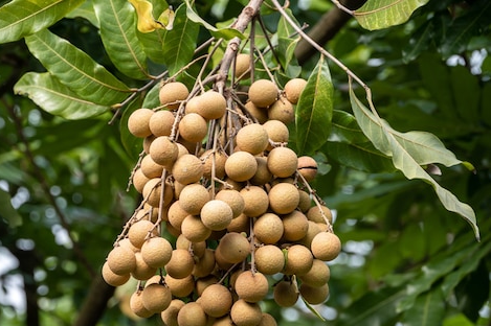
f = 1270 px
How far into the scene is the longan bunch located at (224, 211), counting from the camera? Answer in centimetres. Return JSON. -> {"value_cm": 94.7}
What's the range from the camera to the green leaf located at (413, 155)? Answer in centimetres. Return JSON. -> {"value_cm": 103.0}
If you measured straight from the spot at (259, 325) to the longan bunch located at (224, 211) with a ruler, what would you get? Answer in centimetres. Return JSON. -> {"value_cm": 11.8}
